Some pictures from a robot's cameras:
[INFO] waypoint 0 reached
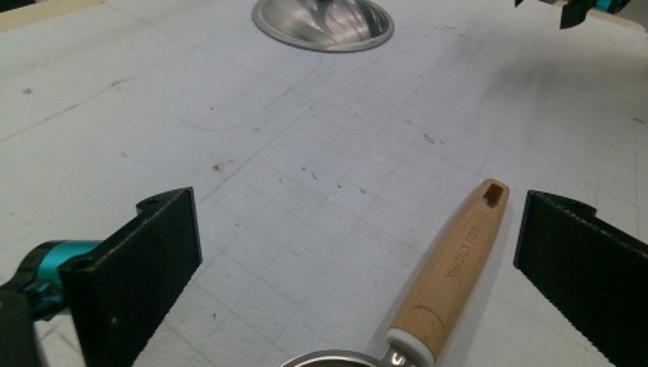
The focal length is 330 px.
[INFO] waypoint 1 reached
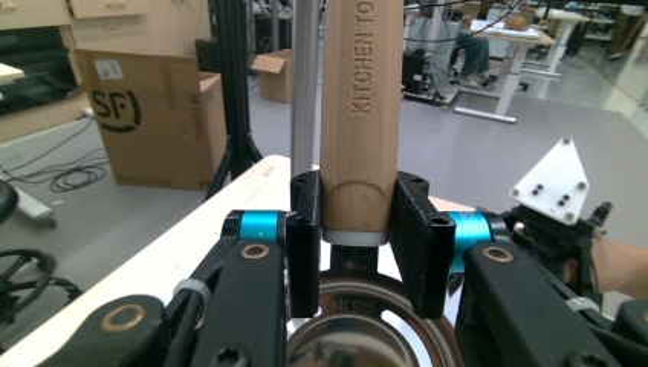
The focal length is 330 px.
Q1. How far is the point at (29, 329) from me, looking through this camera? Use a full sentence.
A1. The point at (29, 329) appears at a camera distance of 1006 mm.

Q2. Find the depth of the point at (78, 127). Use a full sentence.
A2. In this image, the depth of the point at (78, 127) is roughly 2254 mm.

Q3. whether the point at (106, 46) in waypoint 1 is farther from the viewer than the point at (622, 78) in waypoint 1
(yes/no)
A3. no

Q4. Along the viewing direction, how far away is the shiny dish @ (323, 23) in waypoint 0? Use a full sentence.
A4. The z-distance from the camera to the shiny dish @ (323, 23) in waypoint 0 is 332 mm.

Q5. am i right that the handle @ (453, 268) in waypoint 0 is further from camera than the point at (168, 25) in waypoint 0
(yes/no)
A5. no

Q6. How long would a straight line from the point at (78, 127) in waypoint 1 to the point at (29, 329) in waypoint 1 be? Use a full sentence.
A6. The real-world distance between the point at (78, 127) in waypoint 1 and the point at (29, 329) in waypoint 1 is approximately 1691 mm.

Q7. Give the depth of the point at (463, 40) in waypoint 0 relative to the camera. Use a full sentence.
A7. The camera is separated from the point at (463, 40) in waypoint 0 by 352 mm.

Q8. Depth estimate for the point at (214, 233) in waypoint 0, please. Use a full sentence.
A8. Relative to the camera, the point at (214, 233) in waypoint 0 sits at a depth of 170 mm.

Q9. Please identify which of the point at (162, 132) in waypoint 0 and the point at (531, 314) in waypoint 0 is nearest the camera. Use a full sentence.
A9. The point at (162, 132) in waypoint 0 and the point at (531, 314) in waypoint 0 differ in depth, and the closer of them is the point at (531, 314) in waypoint 0.

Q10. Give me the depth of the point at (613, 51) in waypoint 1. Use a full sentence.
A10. The point at (613, 51) in waypoint 1 has a depth from the camera of 4560 mm.

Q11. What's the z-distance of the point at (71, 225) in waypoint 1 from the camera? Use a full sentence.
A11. The image puts the point at (71, 225) in waypoint 1 at a depth of 1415 mm.

